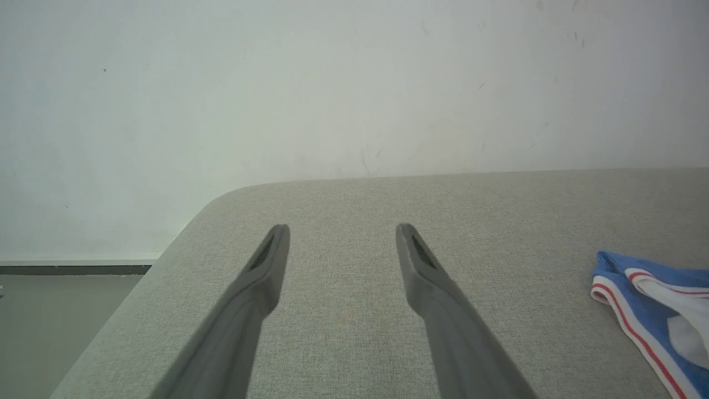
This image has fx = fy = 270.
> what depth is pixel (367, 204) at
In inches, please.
15.6
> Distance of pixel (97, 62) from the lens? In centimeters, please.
54.5
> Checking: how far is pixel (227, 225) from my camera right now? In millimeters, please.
399
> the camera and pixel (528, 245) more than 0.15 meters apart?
Yep.
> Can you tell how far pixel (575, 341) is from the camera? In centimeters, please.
19.8
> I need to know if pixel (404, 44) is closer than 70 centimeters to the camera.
Yep.
